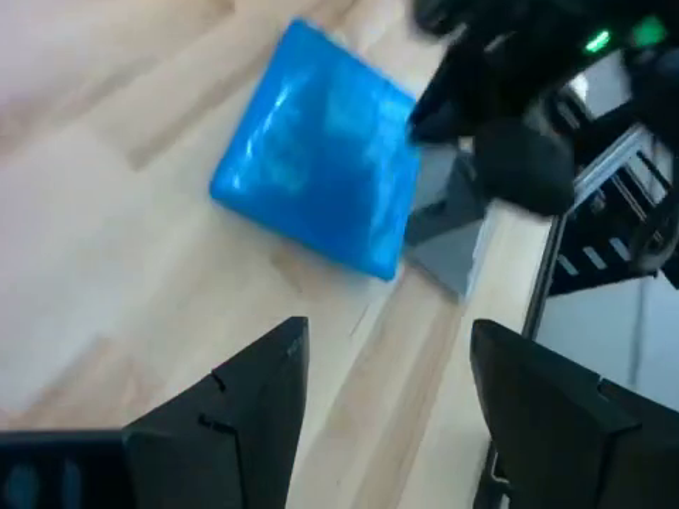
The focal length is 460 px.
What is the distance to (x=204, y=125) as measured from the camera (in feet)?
1.015

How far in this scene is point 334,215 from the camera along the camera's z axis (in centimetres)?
32.0

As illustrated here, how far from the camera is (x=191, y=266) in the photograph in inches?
10.89

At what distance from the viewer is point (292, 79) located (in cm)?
32.6

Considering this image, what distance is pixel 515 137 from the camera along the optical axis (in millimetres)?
226

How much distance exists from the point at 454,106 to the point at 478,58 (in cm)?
3.3

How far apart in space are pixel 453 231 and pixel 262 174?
20.1cm

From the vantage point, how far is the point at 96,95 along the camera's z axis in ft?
0.898

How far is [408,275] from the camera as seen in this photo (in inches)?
14.87

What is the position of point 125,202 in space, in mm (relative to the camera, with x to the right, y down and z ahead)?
(-123, -30, 265)

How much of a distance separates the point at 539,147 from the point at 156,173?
0.722 feet

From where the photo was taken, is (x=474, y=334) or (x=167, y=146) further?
(x=167, y=146)

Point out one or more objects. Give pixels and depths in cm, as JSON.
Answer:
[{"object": "cases", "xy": [320, 153], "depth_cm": 32.4}, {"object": "blue case", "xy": [320, 184], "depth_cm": 31.9}]

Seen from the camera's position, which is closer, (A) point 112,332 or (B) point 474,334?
(B) point 474,334

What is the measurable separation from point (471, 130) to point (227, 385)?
23.9cm

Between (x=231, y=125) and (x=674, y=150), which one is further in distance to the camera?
(x=231, y=125)

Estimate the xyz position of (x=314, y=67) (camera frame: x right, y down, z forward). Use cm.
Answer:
(-1.8, -13.8, 33.8)

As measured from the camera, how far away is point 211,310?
0.276m
